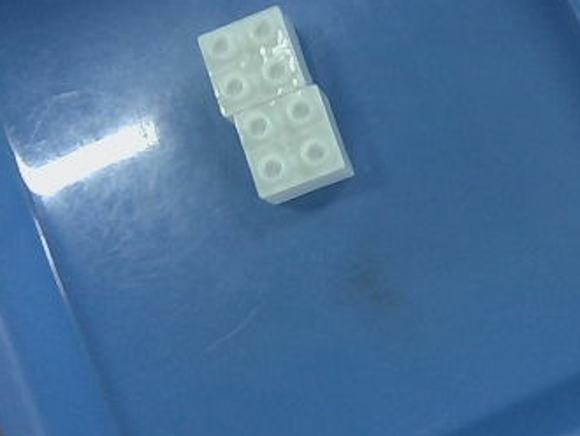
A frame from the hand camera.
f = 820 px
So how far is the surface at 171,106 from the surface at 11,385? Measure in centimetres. 12.0
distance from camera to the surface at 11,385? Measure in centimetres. 30.4
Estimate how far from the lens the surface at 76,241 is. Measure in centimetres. 34.3
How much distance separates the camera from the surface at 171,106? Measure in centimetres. 33.8
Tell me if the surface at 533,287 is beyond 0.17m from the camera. Yes.
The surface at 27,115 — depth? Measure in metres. 0.352
